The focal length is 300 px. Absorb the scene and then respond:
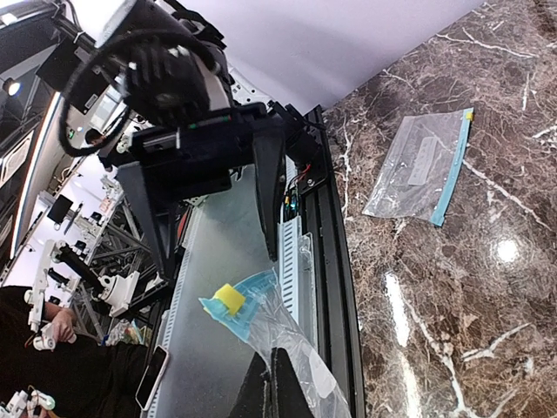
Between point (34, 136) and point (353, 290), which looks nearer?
point (353, 290)

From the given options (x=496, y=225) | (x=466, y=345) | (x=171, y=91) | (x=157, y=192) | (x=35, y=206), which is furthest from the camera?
(x=35, y=206)

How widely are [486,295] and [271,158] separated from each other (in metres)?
0.245

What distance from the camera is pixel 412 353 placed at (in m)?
0.256

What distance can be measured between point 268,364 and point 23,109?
16.985 feet

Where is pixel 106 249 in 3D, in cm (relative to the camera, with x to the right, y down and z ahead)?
(-196.4, 47.8, 319.1)

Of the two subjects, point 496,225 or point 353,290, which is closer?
point 496,225

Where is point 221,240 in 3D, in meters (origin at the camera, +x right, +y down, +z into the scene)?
(-0.116, 0.074, 0.702)

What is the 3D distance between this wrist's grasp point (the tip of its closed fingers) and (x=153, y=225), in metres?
0.119

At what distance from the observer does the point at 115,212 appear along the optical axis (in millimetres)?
3449

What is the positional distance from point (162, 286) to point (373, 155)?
2.035ft

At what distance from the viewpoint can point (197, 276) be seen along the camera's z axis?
2.259 ft

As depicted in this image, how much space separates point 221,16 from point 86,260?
3.260 metres

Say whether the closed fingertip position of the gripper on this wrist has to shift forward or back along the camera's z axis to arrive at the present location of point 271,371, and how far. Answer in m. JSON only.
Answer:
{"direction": "back", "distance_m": 0.017}

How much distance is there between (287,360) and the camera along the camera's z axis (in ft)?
0.272

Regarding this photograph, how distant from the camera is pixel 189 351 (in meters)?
0.533

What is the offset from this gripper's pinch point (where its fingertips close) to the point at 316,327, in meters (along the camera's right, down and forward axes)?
(0.059, 0.101, 0.270)

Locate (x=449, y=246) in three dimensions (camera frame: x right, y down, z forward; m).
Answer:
(0.201, 0.042, 0.292)

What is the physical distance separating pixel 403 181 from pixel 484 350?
0.255 m

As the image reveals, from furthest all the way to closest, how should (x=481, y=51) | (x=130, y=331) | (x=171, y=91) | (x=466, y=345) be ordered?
(x=130, y=331), (x=481, y=51), (x=466, y=345), (x=171, y=91)

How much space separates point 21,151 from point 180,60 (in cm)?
532.6

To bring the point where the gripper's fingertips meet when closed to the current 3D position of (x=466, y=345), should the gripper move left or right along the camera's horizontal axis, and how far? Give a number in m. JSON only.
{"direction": "right", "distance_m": 0.184}

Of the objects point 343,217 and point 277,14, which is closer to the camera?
point 343,217

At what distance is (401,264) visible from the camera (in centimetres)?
32.9

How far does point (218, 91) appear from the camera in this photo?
21.5cm

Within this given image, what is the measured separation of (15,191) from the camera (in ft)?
12.381

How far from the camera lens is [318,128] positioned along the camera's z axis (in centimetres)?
64.7
